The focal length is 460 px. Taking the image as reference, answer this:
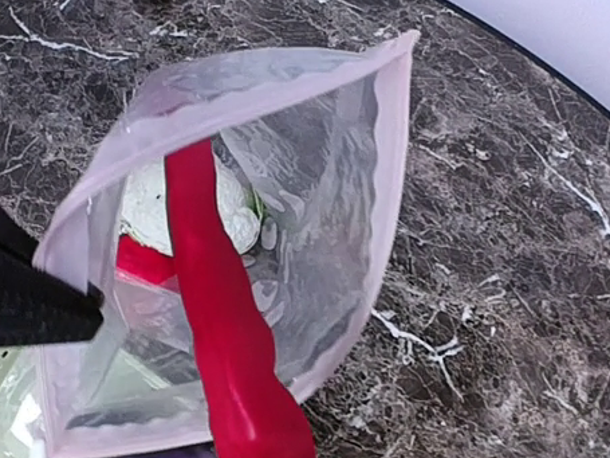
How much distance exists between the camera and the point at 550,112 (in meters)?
0.473

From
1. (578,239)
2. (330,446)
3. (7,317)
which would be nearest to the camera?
(7,317)

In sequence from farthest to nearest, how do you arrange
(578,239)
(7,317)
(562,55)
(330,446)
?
(562,55), (578,239), (330,446), (7,317)

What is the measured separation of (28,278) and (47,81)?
44.6 cm

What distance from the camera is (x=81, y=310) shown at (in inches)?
4.34

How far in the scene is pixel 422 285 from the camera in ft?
1.316

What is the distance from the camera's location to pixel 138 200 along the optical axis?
1.072 ft

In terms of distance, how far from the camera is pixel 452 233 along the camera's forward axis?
0.418 meters

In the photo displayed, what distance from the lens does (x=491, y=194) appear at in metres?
0.433

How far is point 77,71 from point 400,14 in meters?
0.374

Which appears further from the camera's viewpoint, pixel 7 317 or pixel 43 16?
pixel 43 16

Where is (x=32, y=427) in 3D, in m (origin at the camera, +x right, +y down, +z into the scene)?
(-0.236, 0.170, 0.323)

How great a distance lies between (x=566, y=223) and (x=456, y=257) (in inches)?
5.51

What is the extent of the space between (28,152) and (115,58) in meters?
0.139

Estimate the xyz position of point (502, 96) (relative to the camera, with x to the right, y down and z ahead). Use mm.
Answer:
(222, -151, 472)

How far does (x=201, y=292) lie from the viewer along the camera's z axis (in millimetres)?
111

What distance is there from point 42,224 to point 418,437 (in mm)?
399

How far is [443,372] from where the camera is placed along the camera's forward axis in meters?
0.378

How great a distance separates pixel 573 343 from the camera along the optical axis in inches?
15.50

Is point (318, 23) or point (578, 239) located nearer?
point (578, 239)

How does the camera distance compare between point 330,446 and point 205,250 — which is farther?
point 330,446

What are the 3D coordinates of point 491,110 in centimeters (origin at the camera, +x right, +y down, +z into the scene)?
(20.3, -13.0, 46.4)

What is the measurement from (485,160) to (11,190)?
486 mm
